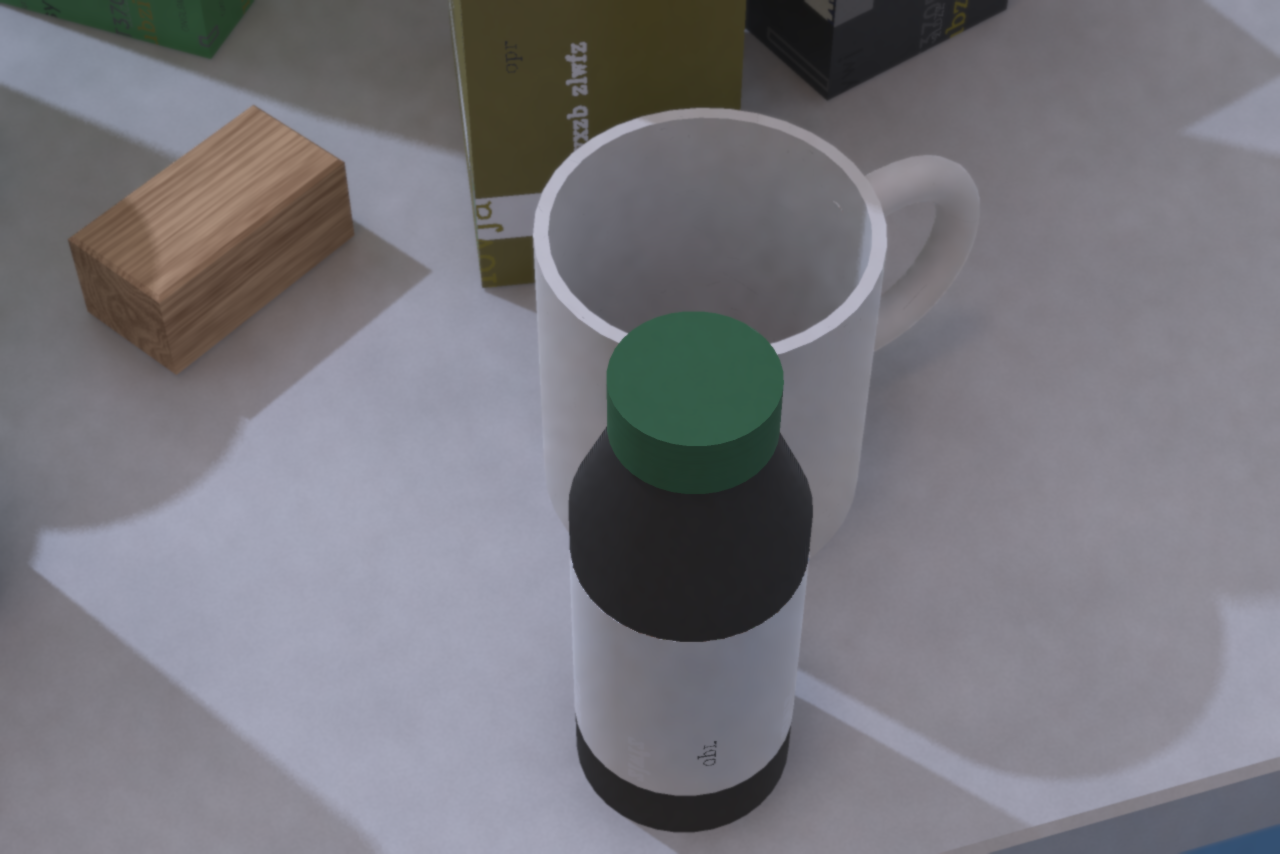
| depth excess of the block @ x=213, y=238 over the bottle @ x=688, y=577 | 132 millimetres. |
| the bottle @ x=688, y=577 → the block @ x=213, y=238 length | 184 millimetres. |
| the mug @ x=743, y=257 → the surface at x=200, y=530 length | 136 millimetres. |
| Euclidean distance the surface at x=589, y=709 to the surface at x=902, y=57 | 236 millimetres. |
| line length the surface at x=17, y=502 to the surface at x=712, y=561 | 194 millimetres. |
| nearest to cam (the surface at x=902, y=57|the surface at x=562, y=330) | The surface at x=562, y=330. |
